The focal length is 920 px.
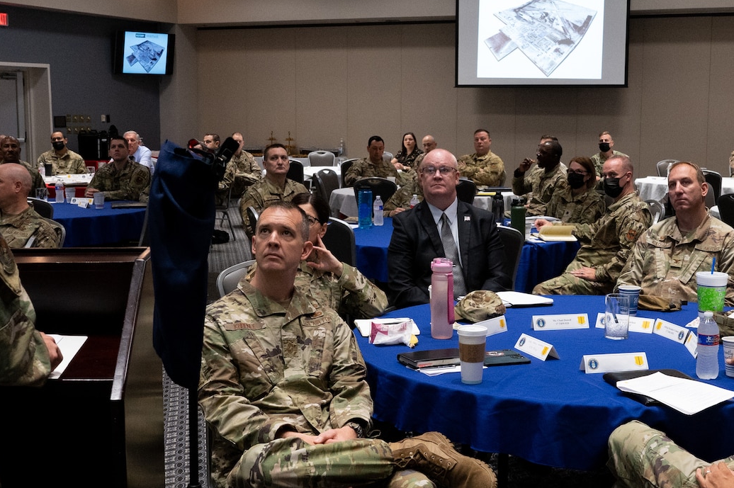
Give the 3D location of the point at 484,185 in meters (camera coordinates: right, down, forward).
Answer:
(1.37, -0.68, 10.71)

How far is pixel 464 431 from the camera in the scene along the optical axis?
2.80 m

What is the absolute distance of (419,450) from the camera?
104 inches

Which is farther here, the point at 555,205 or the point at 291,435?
the point at 555,205

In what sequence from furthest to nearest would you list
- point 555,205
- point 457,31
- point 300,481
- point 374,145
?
point 457,31
point 374,145
point 555,205
point 300,481

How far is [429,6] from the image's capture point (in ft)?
46.7

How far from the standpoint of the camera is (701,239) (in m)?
4.30

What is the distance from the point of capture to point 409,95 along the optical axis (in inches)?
593

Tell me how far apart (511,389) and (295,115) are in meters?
13.6

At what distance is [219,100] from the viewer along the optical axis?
54.3 feet

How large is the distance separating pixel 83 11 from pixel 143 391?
1289 centimetres

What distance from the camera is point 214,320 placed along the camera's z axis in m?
2.92

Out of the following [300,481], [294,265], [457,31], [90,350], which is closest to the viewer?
[90,350]

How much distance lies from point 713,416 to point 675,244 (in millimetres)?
1927

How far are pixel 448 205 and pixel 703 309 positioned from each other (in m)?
1.62

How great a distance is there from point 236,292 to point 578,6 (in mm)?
11206

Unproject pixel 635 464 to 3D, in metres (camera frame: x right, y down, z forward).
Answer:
(0.72, 0.60, 2.46)

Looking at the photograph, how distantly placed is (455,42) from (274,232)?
38.9ft

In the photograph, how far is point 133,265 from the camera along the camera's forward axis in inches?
87.1

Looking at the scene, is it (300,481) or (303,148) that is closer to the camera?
(300,481)

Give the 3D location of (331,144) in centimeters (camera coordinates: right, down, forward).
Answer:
(-59, -170, 1583)

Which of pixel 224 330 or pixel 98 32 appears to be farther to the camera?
pixel 98 32

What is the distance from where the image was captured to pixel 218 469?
2.88 m
